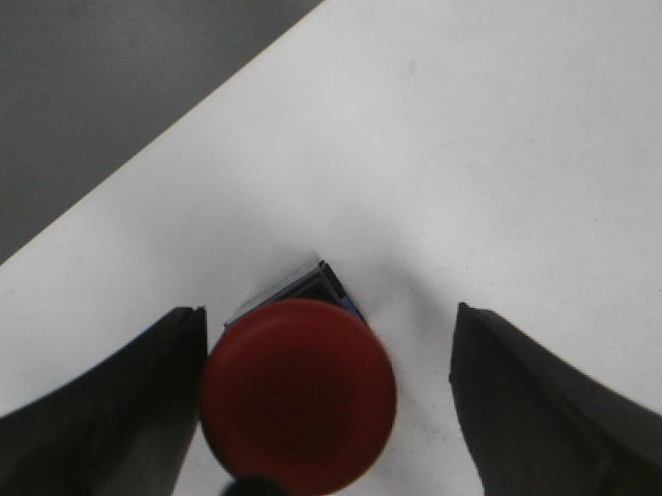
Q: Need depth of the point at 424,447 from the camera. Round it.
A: 0.18 m.
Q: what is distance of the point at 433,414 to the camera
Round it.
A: 0.18 m.
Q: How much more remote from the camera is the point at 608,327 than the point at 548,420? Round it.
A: 0.10 m.
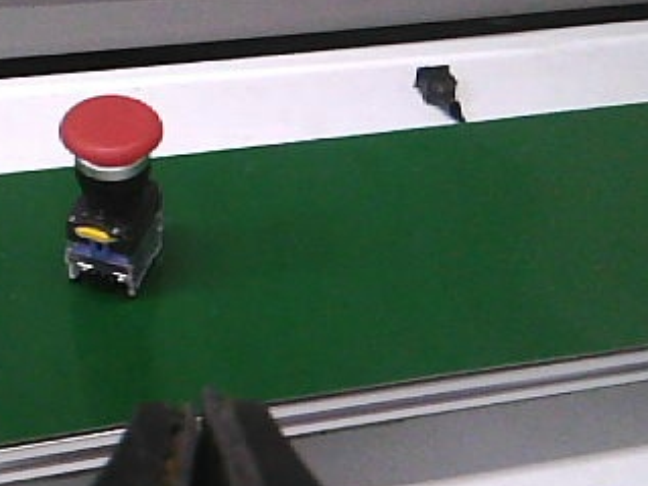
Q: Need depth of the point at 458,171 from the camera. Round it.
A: 0.48 m.
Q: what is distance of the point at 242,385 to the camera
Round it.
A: 0.37 m.
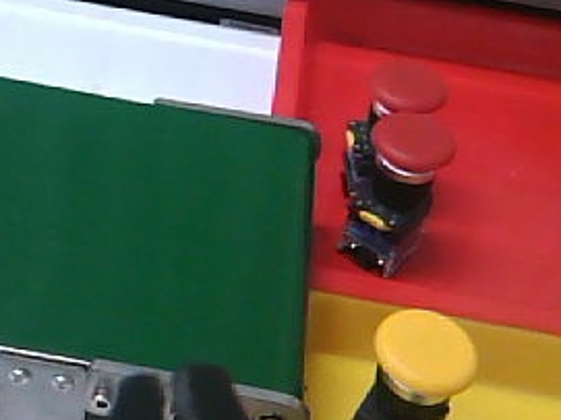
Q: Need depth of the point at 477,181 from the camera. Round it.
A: 0.58 m.
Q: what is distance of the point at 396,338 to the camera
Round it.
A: 0.39 m.
